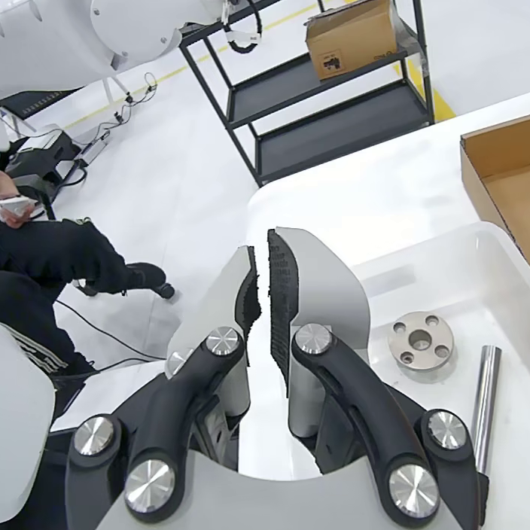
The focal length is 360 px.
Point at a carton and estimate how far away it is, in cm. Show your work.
Pixel: (356, 35)
Edges: (309, 51), (399, 21)
Size in the image = √((399 − 309)² + (51 − 21)²) = 95 px
Actual size ≈ 30.9 cm
Distance = focal length × actual size ÷ size in the image = 360 × 30.9 ÷ 95 = 117.1 cm
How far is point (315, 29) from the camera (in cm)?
117.8
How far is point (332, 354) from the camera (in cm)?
8.3
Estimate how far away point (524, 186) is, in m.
0.388
